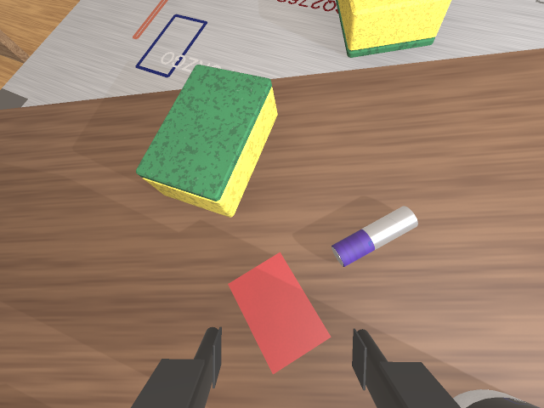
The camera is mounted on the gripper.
checking depth order, pixel <445, 41> or the sponge at <211, 138> nearer the camera? sponge at <211, 138>
What distance is the battery at <374, 235> from the camera at (cm)? Roughly is fine. 17
Checking: how far is the block at <278, 313> from my camera right now (cm)? Roughly is fine. 14
Which one is closer to the lens, pixel <411, 60> or pixel <29, 325>, in this image? pixel <29, 325>
Which one is more distant from the lens: pixel <135, 156> or pixel <382, 295>? pixel <135, 156>
Depth to pixel <363, 249>, please. Answer in cm. Roughly is fine. 17
Checking: how far is pixel <531, 36> from my camera right now (cm)? Roughly is fine. 22
